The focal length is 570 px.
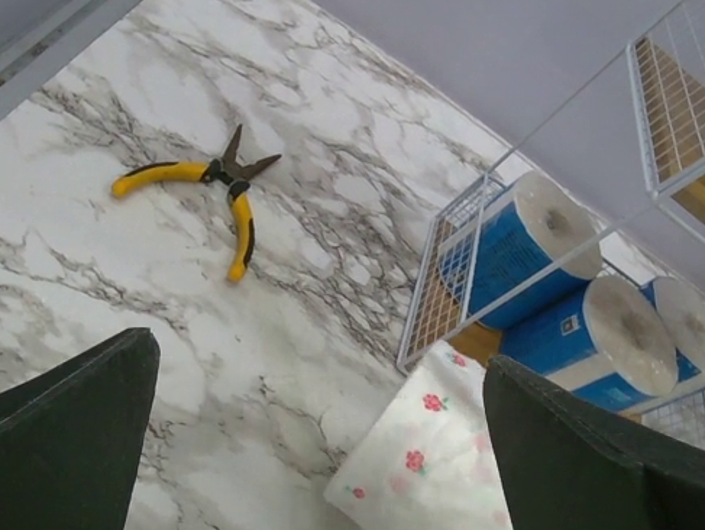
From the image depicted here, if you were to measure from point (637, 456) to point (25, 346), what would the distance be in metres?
0.345

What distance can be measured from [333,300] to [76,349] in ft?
0.675

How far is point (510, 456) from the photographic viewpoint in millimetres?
125

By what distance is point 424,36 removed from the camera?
0.724 meters

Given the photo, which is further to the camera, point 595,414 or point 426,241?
point 426,241

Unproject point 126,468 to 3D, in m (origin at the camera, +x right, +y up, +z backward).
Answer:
(-0.052, -0.046, -0.125)

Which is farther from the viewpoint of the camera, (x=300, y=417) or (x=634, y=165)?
(x=634, y=165)

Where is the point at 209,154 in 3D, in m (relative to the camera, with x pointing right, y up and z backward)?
(-0.123, 0.094, -0.487)

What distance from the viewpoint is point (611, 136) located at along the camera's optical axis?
759 millimetres

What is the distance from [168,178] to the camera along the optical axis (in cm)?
44.5

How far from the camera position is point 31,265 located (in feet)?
1.172

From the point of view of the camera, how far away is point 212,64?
54.7 centimetres

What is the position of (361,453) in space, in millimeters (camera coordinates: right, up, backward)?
(4, -90, -266)

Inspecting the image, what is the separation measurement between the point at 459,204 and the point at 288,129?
186 millimetres

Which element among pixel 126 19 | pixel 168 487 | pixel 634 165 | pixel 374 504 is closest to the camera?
pixel 374 504

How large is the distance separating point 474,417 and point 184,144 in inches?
13.37

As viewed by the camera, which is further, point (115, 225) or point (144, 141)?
point (144, 141)

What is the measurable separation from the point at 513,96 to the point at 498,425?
2.266 feet

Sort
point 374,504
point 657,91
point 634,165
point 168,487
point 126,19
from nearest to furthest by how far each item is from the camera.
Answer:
point 374,504
point 168,487
point 657,91
point 126,19
point 634,165

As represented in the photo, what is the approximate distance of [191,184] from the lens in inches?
18.10

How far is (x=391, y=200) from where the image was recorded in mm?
586

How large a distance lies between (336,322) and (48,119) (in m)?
0.268

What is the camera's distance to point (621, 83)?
713 millimetres
